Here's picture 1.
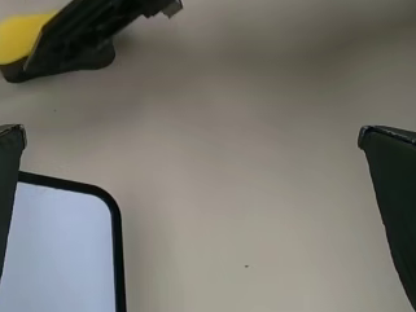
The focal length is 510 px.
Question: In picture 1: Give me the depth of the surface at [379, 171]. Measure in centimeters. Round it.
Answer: 10

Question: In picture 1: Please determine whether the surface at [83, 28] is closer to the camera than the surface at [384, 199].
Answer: No

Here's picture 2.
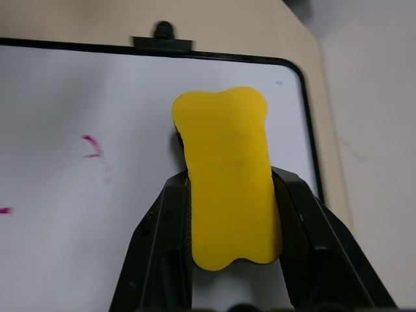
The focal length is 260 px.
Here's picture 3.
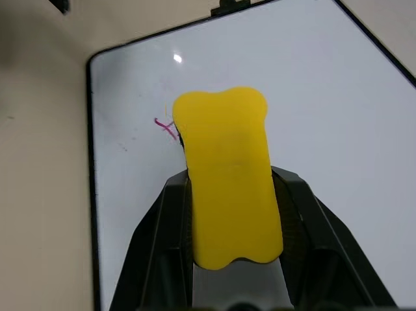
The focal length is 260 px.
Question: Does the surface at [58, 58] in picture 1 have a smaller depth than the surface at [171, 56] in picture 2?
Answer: No

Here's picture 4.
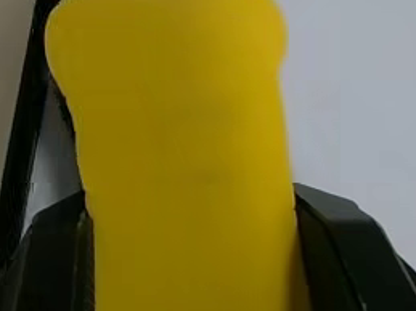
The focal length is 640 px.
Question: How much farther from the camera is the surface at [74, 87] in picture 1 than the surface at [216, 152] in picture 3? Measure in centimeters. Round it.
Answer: 20

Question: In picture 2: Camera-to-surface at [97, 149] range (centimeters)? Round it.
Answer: 11

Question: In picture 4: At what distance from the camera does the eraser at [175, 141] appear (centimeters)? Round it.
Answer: 9

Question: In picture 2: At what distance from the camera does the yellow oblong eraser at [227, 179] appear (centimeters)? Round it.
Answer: 9

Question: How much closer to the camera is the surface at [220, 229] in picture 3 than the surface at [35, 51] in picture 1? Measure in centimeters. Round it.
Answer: 19

